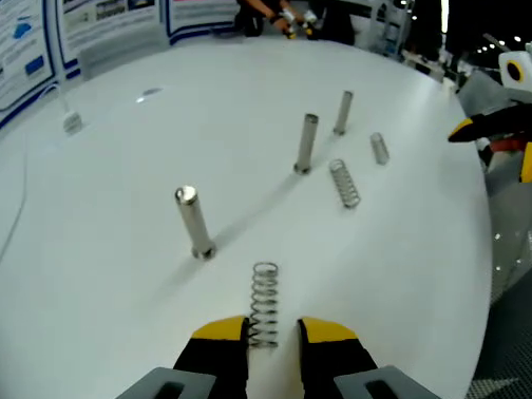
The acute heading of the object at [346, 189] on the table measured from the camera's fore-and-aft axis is 7°.
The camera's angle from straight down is 43°.
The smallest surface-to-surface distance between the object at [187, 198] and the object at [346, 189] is 10.9 cm.
